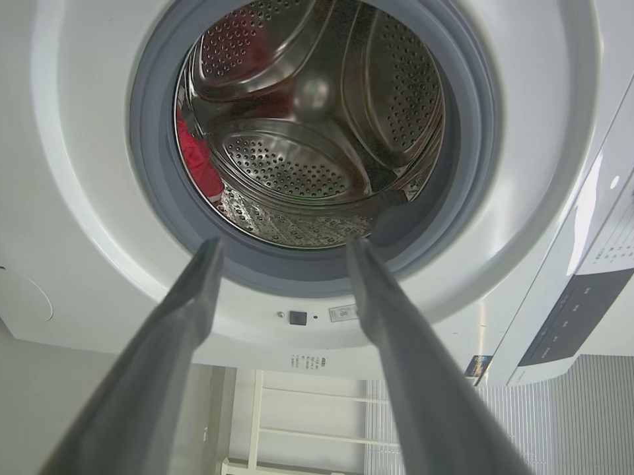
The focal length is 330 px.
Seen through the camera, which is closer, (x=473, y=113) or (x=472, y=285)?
(x=473, y=113)

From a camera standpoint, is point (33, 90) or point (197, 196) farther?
point (197, 196)

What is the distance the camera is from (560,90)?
27.2 centimetres

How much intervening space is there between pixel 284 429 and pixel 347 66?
2164 mm

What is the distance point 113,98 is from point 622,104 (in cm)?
43.7

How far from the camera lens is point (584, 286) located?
377 mm

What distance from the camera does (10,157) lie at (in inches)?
11.84

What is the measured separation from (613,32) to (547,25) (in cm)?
4.5

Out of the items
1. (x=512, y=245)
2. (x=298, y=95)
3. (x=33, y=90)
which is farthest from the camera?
(x=298, y=95)

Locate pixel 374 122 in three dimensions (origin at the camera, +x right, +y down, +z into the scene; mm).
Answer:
(113, -232, 665)

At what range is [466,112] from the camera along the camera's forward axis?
0.28 metres

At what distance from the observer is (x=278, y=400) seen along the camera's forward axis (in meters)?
2.09

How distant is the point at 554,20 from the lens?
9.66 inches

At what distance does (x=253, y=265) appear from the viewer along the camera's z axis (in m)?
0.40

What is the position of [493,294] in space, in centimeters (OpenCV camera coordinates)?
(19.3, 6.3, 37.4)

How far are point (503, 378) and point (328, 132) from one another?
1.703 ft

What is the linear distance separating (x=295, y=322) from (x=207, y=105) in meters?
0.49

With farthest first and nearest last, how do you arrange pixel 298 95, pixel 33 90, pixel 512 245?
1. pixel 298 95
2. pixel 512 245
3. pixel 33 90

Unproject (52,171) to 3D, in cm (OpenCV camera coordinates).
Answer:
(-27.0, -6.8, 30.8)

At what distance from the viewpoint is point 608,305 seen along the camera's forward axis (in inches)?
15.91

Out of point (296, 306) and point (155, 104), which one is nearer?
point (155, 104)

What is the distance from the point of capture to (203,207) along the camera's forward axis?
41.5cm

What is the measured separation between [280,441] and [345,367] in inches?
79.20
